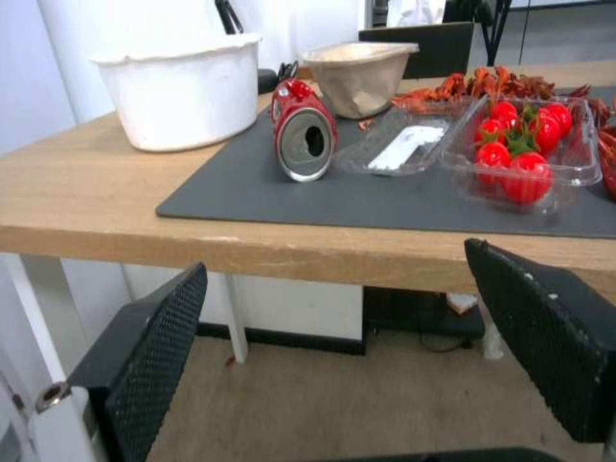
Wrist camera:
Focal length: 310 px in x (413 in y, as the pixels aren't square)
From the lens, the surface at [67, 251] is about 284 mm away.
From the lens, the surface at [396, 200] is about 261 mm away.
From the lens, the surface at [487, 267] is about 105 mm away.
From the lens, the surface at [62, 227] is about 281 mm away.
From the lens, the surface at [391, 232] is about 228 mm away.
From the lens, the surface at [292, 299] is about 1151 mm away.
